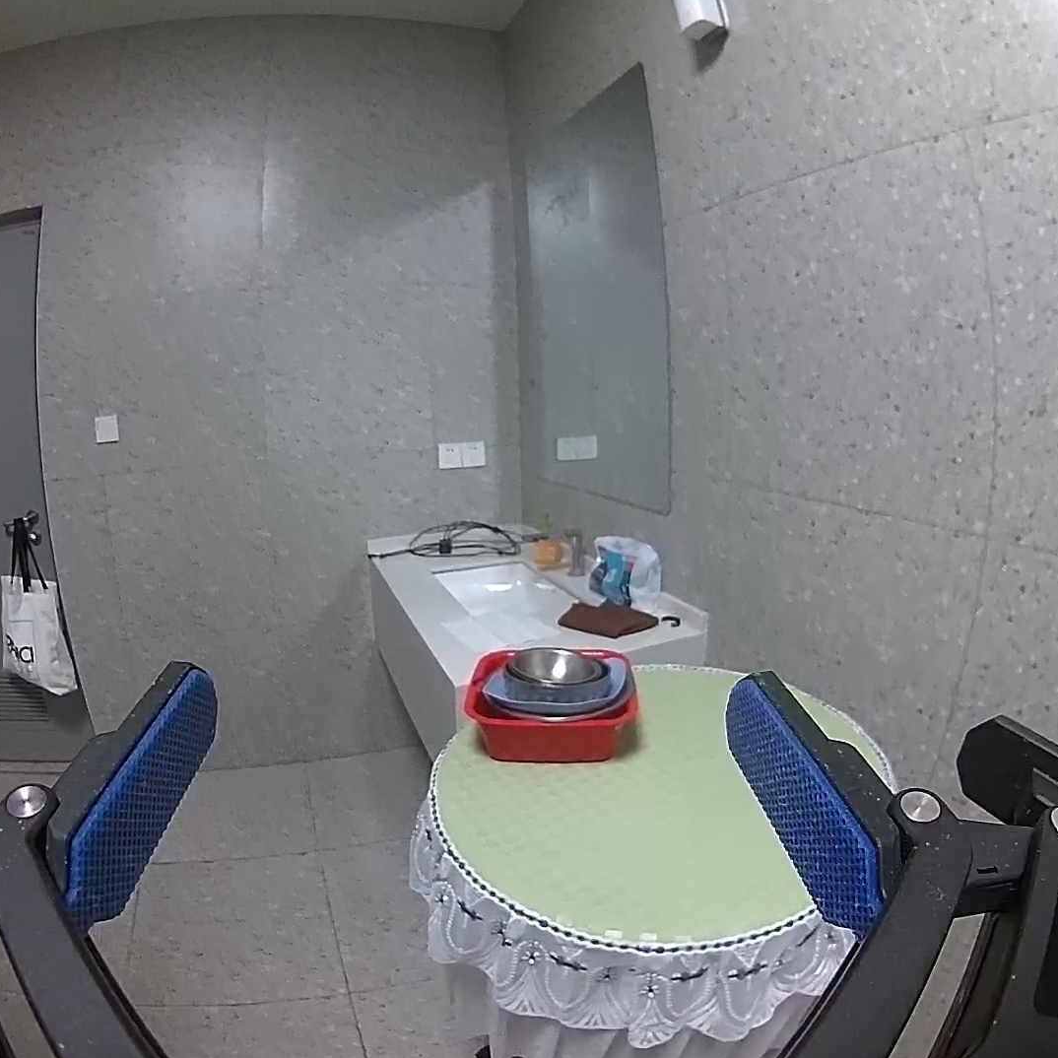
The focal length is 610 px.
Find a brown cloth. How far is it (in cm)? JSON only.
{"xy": [600, 619], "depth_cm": 137.7}
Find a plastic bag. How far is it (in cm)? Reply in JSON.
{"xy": [627, 570], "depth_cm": 145.9}
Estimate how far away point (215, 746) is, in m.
2.11
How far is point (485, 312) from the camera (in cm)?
221.5
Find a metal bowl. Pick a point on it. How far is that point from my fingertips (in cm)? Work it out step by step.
Where the fingertips would meet: pixel (463, 651), depth ≈ 13.1 cm
Metal bowl: pixel (556, 668), depth ≈ 78.8 cm
Forward = object depth − fingertip depth = 78.8 − 13.1 = 65.7 cm
Right of the fingertips ≈ 12.4 cm
Down from the fingertips ≈ 20.1 cm
Total distance = √(forward² + right² + down²) = √(65.7² + 12.4² + 20.1²) = 69.8 cm
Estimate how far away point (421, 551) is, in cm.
215.8
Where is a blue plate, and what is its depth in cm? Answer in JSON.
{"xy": [495, 691], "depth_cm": 74.9}
